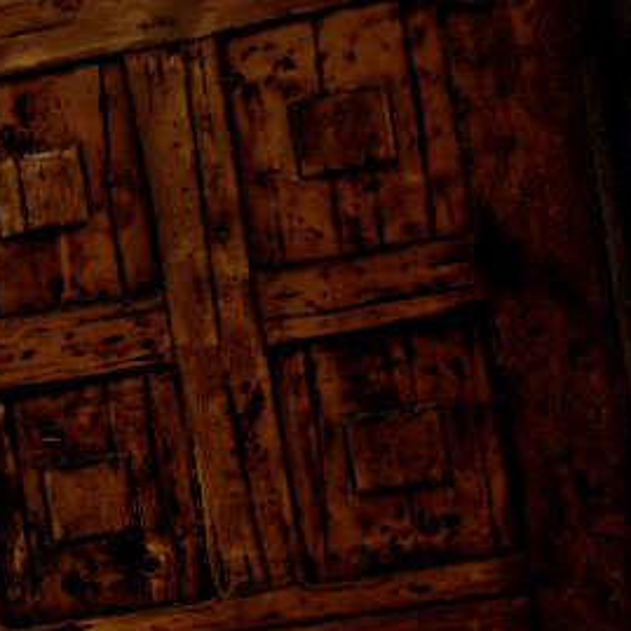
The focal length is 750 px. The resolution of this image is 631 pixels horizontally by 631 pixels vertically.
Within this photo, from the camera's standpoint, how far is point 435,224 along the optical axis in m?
1.00

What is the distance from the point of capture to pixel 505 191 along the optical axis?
3.35 ft

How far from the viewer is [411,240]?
100 centimetres

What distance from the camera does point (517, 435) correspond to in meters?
0.96

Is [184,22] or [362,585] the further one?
[184,22]

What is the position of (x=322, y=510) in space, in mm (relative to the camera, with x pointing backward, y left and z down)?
(-918, -9, 242)

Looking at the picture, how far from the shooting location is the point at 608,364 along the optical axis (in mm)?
992

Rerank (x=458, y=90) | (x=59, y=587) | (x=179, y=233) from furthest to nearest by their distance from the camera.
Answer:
(x=458, y=90)
(x=179, y=233)
(x=59, y=587)

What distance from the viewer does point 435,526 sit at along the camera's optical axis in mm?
929

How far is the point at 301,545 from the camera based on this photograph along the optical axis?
0.91m

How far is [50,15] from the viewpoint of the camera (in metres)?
1.01

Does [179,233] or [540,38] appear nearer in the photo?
[179,233]

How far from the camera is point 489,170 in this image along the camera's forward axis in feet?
3.36

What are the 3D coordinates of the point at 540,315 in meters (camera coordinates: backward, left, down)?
(-1.00, -0.26, 0.01)

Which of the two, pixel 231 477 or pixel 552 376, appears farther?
pixel 552 376

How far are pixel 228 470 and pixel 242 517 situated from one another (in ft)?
0.20

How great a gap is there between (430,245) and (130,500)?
483mm

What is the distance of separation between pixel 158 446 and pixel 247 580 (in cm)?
20

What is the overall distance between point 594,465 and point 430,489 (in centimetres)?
20

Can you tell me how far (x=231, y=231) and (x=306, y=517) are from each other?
37 centimetres

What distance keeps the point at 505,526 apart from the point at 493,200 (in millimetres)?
395

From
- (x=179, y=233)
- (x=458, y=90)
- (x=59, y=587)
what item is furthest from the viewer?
(x=458, y=90)

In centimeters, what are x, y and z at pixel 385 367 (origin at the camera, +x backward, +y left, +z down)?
(-96, -8, 7)
